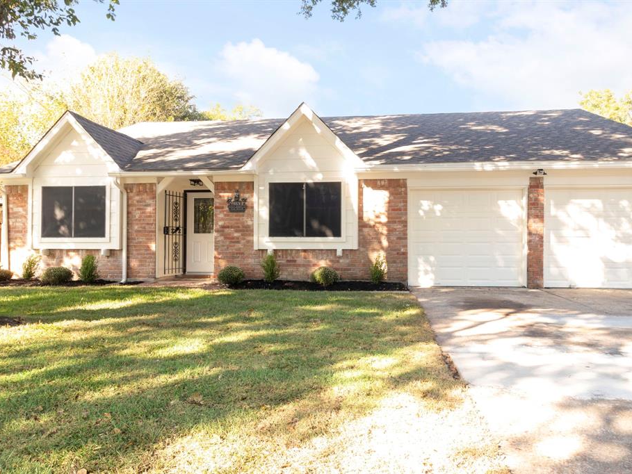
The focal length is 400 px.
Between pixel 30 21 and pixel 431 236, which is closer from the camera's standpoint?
pixel 30 21

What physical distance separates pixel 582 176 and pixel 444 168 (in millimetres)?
3339

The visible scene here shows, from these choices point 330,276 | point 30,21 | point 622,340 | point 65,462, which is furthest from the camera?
point 330,276

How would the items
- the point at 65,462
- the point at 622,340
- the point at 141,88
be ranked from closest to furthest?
1. the point at 65,462
2. the point at 622,340
3. the point at 141,88

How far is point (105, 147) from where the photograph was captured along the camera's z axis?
10640 millimetres

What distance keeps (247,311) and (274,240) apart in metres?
3.71

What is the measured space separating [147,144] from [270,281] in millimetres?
6402

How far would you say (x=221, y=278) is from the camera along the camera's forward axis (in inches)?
378

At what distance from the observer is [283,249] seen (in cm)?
1024

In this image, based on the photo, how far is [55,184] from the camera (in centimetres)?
1084

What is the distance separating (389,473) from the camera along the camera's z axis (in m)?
2.14

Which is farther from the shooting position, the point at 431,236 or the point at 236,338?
the point at 431,236

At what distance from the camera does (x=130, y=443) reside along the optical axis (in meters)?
2.51

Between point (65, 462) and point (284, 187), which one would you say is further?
point (284, 187)

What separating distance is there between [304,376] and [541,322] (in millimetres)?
4116

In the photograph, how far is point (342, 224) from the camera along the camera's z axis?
9.99 metres

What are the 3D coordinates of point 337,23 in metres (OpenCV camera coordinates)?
(0.58, -5.71, 10.70)

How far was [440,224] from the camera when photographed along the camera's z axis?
995 cm

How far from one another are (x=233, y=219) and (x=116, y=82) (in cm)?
2149

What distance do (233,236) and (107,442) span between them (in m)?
8.07

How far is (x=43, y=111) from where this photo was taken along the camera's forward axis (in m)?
20.4

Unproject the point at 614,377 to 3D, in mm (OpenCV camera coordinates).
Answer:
(2728, 1278, 3543)

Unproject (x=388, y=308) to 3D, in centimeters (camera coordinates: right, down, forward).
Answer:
(125, 123, 684)
